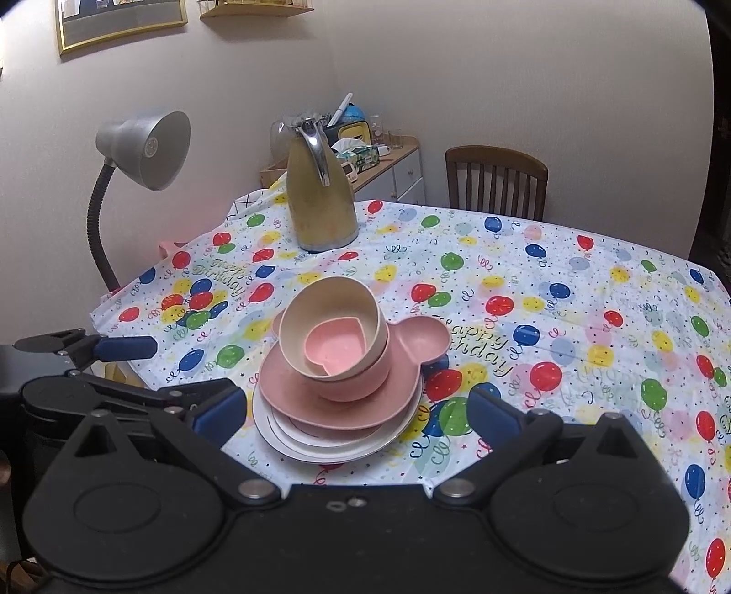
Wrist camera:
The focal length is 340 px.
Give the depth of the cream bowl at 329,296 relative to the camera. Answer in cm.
38 cm.
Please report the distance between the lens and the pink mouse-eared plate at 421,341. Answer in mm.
406 mm.
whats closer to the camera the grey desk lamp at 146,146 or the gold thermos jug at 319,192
The grey desk lamp.
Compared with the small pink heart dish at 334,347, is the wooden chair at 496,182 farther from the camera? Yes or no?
Yes.
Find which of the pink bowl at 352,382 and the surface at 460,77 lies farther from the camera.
The surface at 460,77.
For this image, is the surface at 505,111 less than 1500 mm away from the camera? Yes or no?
Yes.
